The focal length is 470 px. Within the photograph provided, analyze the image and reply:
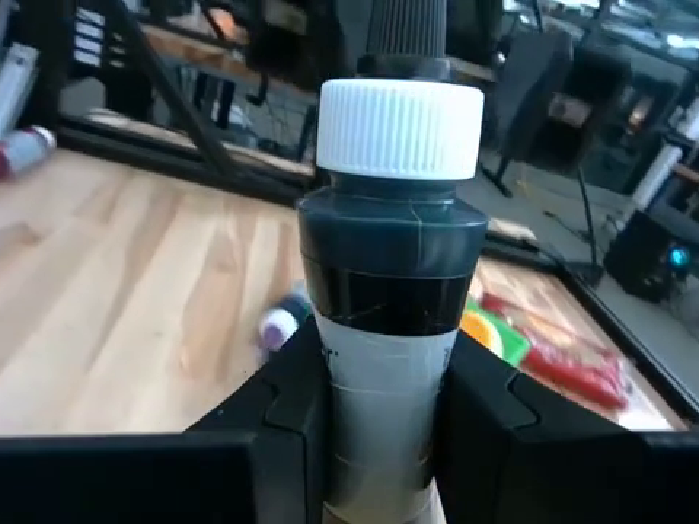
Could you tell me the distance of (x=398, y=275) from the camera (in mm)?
75

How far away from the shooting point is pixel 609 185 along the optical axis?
488.2 centimetres

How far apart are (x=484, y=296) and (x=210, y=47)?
129.2 centimetres

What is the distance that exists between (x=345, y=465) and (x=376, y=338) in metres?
0.026

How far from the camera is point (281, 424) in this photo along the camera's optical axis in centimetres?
6.1

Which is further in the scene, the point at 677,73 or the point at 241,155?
the point at 677,73

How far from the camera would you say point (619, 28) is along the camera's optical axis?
4.400 m

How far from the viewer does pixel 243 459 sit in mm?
36

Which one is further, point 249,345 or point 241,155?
point 241,155

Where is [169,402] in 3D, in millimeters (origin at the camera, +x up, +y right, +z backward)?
(-91, -116, -304)

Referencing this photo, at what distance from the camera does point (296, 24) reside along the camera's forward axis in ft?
0.754

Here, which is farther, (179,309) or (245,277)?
(245,277)

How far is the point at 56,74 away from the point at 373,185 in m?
0.585

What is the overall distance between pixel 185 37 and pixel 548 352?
1.485m

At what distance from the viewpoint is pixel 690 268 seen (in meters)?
3.163

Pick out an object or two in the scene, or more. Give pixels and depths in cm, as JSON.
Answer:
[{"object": "bottle", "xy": [396, 262], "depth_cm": 7.5}, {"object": "white cap", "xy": [398, 125], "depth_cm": 7.3}]

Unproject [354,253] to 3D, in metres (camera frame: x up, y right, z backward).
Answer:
(0.001, 0.001, -0.076)

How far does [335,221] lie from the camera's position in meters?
0.076
